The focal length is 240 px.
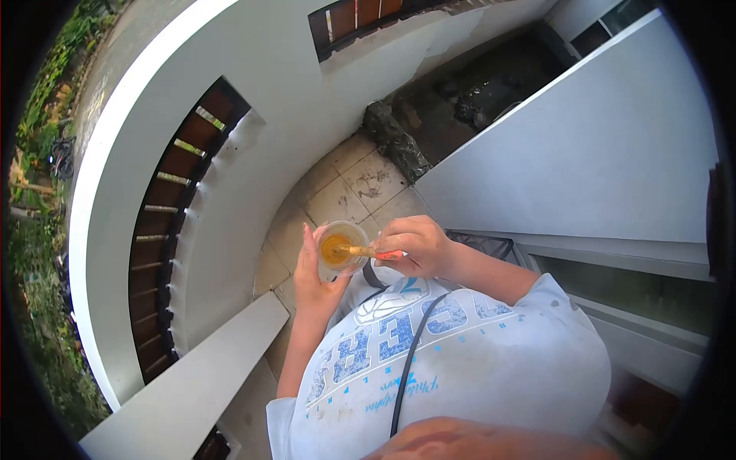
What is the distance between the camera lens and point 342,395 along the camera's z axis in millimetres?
200

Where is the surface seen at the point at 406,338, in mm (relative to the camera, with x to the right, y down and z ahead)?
(45, 127, 236)

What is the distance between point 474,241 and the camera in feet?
3.802

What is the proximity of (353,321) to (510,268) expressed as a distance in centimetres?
27.8

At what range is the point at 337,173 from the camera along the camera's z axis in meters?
1.551

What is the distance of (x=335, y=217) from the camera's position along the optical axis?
59.48 inches

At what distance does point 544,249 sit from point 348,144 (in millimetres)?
1360

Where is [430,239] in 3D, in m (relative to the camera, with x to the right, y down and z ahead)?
(0.080, 0.020, 0.282)

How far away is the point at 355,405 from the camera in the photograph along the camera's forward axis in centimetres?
18.1

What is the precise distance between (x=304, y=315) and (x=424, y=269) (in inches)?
7.87

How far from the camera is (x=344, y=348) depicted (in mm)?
284

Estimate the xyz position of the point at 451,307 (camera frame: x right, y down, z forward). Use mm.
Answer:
(104, 100, 258)

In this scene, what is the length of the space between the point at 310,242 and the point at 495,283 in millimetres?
306

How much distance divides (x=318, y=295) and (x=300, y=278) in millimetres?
38

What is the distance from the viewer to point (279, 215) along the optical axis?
61.25 inches

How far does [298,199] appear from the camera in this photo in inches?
60.17

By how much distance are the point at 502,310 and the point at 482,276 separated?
11.2 centimetres

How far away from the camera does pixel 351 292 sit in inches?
17.84
